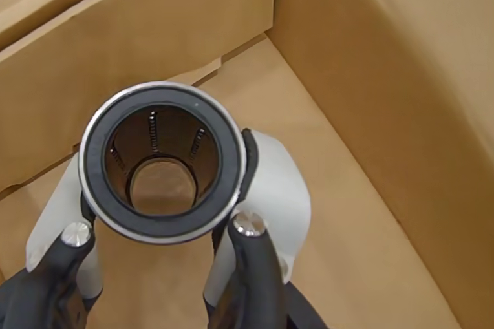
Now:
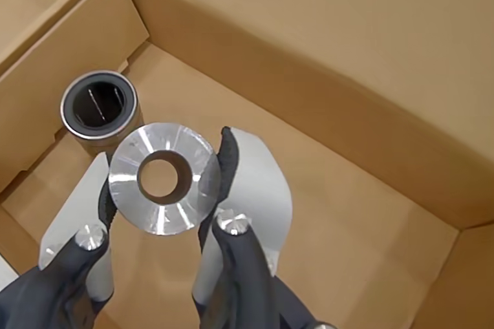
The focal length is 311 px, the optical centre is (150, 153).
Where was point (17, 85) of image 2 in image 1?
[28, 73]
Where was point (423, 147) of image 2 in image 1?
out of view
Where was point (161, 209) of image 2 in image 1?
moved
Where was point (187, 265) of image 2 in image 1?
out of view
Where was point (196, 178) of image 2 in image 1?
moved
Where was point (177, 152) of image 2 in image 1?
moved
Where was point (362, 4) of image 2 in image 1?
out of view
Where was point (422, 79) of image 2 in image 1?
out of view
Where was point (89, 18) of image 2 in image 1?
out of view
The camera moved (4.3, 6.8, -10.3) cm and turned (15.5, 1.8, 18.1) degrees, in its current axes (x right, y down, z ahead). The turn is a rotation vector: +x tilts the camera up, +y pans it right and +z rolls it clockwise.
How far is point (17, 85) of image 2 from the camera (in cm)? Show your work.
Same point in image 1: (28, 73)
Lens distortion: small
Without the rotation = (28, 73) rotated by (-15.5, -1.8, -18.1) degrees = (13, 200)
Parallax in y = 200 - 85 = 115 px
Pixels from centre = 200 - 153 = 47 px
Depth = (focal length * move down - pixels from centre * move ahead) / parallax = (311 * 6.8 - 47 * (-10.3)) / 115 = (2114.8 - (-484.1)) / 115 = 2598.9 / 115 = 22.6 cm
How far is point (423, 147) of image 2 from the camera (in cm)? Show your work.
Same point in image 1: out of view, so can't triangulate
Estimated depth: about 16.9 cm
